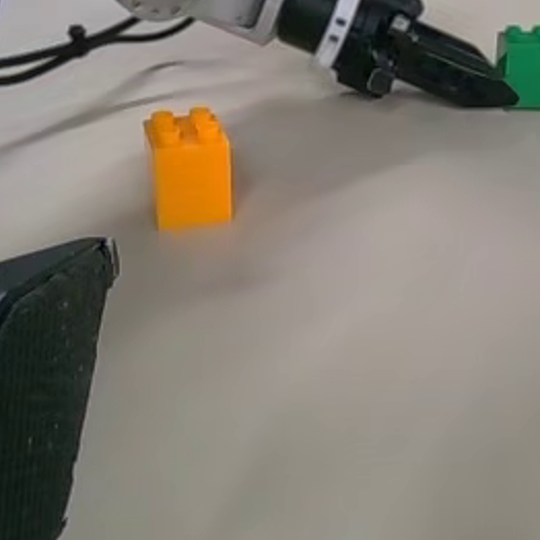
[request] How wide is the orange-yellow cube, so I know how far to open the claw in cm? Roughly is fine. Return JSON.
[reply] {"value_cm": 3}
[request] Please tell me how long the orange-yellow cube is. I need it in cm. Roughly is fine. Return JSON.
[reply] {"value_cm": 5}
